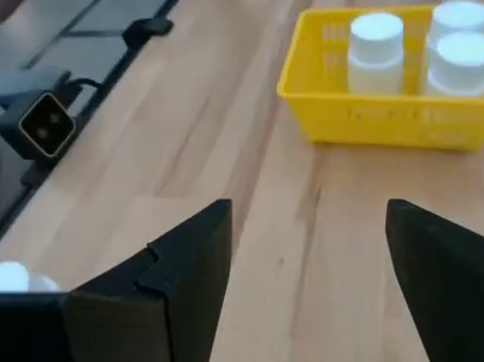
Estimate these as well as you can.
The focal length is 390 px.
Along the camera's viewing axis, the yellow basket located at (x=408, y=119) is 260 mm out.
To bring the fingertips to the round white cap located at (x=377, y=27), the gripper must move 64 mm right, 39 mm up and 189 mm forward.
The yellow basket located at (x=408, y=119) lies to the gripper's right.
